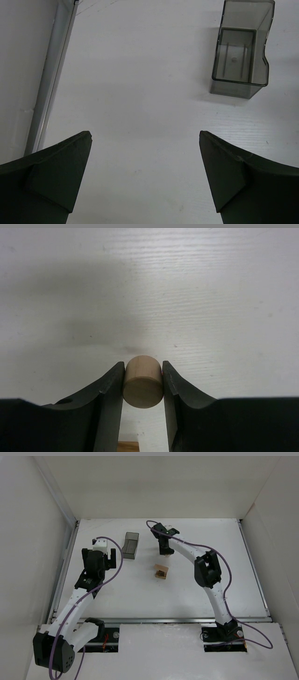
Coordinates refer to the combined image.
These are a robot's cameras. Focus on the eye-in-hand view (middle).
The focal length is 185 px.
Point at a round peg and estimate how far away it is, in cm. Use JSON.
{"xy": [142, 384], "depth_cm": 12.5}
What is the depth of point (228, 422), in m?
0.03
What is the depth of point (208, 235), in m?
0.15
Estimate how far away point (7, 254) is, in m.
0.14
